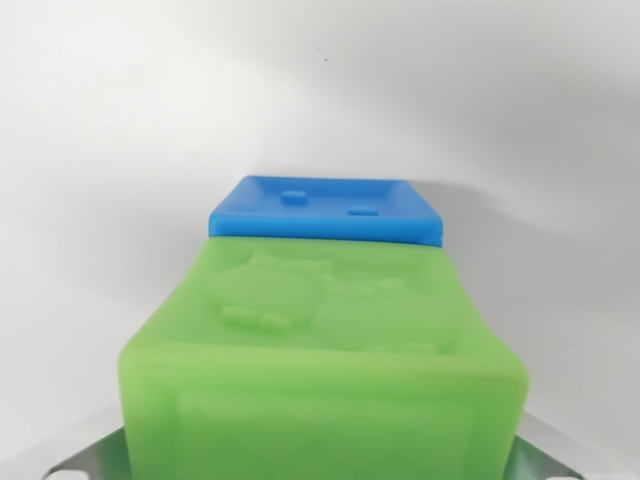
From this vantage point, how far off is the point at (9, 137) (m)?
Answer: About 0.160 meters.
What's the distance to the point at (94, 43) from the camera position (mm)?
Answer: About 152 millimeters.
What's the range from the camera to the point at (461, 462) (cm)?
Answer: About 7.9 centimeters.
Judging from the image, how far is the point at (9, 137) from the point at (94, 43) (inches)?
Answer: About 1.6 inches.
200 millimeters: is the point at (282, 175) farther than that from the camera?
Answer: Nope.
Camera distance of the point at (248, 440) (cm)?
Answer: About 7.6 centimeters.
